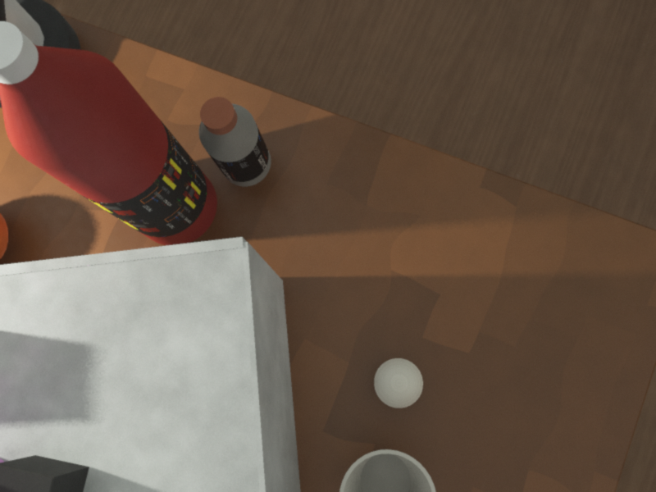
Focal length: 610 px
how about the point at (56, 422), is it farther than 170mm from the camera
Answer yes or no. yes
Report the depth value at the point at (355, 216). approximately 620mm
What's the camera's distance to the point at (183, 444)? approximately 414mm
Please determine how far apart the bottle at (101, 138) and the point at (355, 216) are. approximately 288mm
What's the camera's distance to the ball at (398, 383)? approximately 537mm
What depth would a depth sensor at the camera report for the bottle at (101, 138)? approximately 396mm
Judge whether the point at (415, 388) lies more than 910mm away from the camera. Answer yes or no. no
